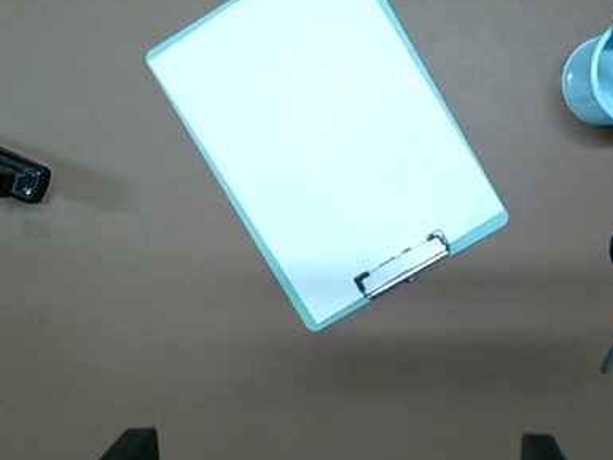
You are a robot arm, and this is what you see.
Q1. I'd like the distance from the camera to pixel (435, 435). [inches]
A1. 23.6 inches

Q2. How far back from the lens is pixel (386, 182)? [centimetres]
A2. 57.6 centimetres

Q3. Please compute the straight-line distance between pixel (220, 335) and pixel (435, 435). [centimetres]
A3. 23.4 centimetres

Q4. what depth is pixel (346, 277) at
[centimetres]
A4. 59.3 centimetres

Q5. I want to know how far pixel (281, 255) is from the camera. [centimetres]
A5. 60.2 centimetres

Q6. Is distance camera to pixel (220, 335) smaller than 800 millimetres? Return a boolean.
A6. True

